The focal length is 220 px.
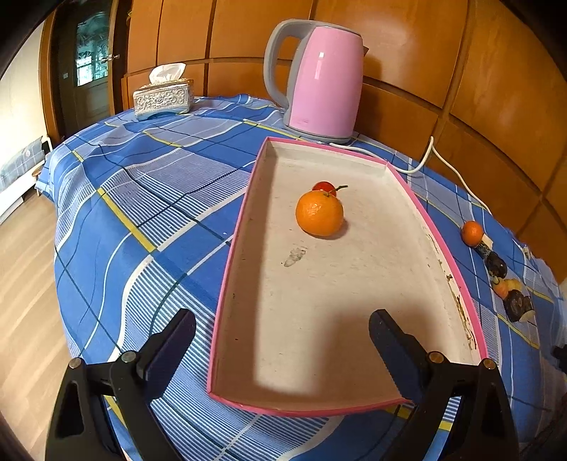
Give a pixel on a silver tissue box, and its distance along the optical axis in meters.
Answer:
(163, 96), 0.416 meters

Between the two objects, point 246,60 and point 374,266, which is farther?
point 246,60

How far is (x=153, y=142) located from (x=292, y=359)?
0.403m

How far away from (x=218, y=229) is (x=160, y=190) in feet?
0.332

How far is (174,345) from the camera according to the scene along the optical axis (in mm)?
79

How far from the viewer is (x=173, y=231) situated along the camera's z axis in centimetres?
17.1

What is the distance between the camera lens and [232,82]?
568 mm

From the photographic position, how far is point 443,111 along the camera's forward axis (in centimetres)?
33.3

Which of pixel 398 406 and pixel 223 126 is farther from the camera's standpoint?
pixel 223 126

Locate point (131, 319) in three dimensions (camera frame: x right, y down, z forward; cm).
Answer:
(-11.4, 5.5, 13.0)

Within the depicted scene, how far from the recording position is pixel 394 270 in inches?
6.87

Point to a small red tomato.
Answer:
(321, 186)

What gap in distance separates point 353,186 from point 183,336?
10.01 inches

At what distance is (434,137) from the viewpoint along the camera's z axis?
1.261 ft

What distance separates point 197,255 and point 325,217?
104 millimetres

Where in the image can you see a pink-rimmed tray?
(232, 270)

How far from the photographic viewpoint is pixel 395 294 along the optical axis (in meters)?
0.157

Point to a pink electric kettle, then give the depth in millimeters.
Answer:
(321, 80), 286 millimeters

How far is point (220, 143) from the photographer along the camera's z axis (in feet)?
1.047

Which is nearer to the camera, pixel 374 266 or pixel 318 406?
pixel 318 406

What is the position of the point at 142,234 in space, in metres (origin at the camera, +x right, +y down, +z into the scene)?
(-0.123, -0.011, 0.164)
